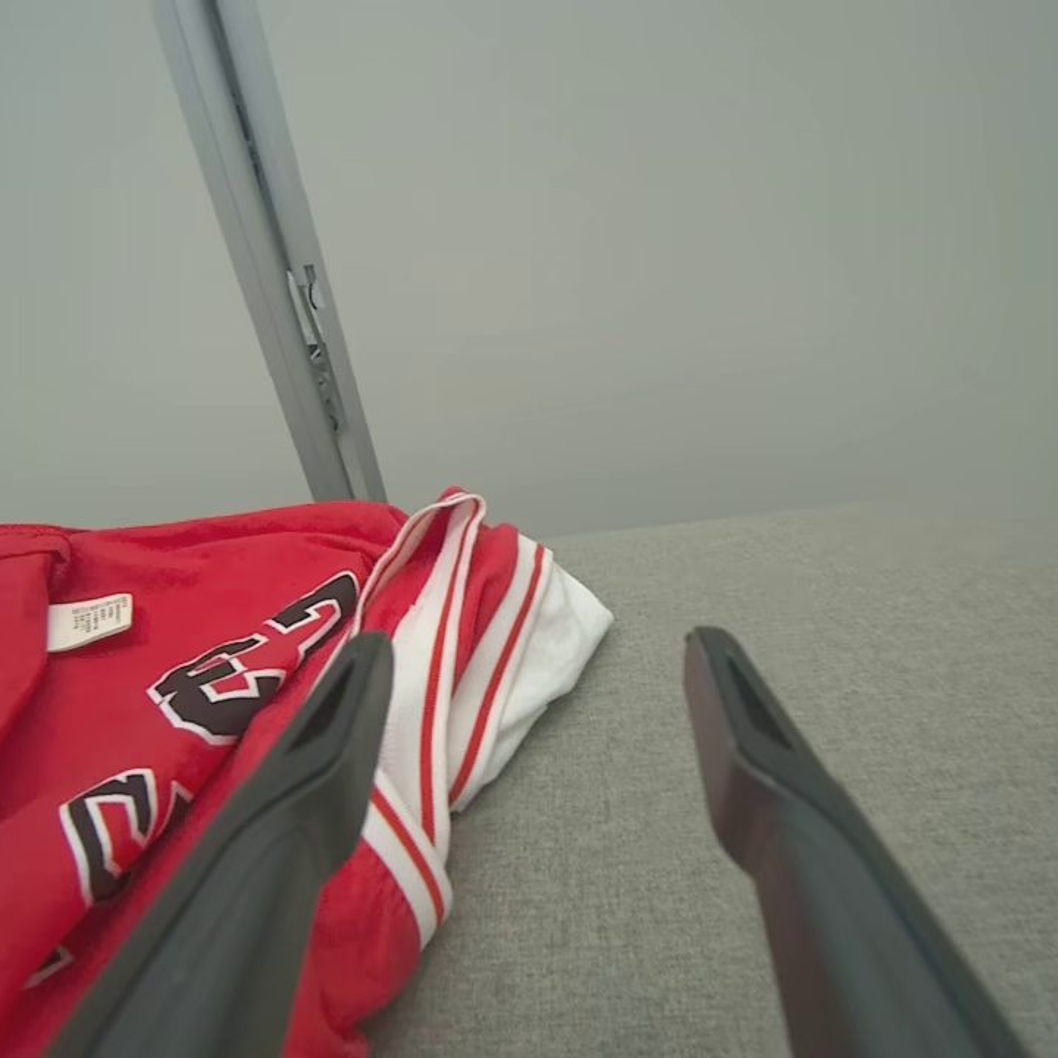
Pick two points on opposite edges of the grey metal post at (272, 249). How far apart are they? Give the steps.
Real size ≈ 7.2 cm
Endpoints: (232, 260), (316, 238)
Apparent size = √((316 − 232)² + (260 − 238)²) = 87 px
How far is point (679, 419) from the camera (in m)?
0.635
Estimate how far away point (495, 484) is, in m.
0.680
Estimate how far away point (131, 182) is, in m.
0.559
